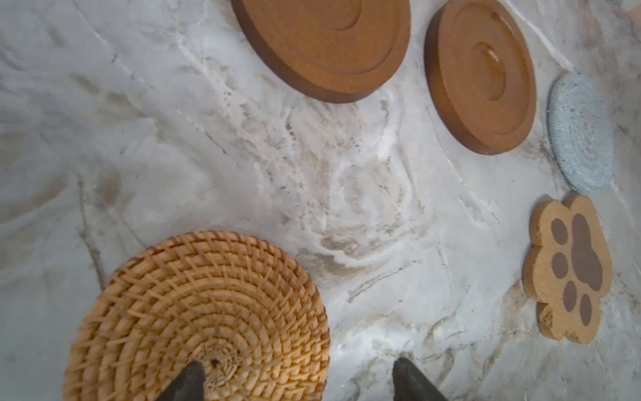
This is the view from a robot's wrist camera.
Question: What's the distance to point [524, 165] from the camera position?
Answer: ~9.3 inches

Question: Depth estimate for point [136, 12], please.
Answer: ~4.5 inches

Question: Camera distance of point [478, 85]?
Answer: ~8.2 inches

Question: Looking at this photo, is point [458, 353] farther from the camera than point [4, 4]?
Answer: yes

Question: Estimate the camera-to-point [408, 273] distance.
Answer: ~6.5 inches

